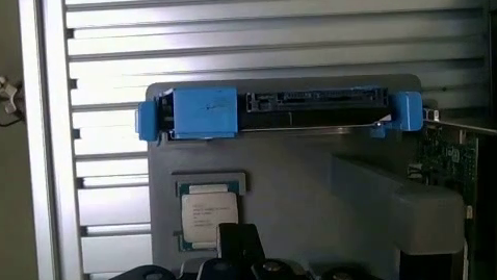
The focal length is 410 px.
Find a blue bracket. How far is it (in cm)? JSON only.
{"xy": [407, 103], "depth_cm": 16.2}
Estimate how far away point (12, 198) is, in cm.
115.3
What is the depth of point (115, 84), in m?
0.33
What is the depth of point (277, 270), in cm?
11.1
